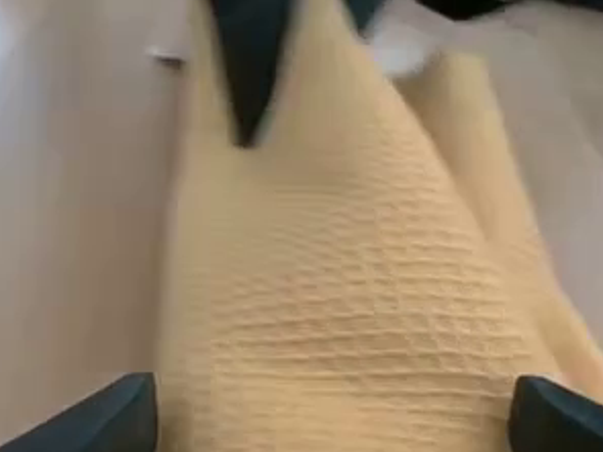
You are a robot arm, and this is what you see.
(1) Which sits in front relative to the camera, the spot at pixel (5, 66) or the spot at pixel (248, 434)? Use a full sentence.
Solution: Checking the spot at pixel (5, 66) against the spot at pixel (248, 434), the one with less depth is the spot at pixel (248, 434).
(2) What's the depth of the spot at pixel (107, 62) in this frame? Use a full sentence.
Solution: The picture puts the spot at pixel (107, 62) at a depth of 0.241 metres.
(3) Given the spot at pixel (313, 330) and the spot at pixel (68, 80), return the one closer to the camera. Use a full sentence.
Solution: Measured from the camera, the closer of the spot at pixel (313, 330) and the spot at pixel (68, 80) is the spot at pixel (313, 330).
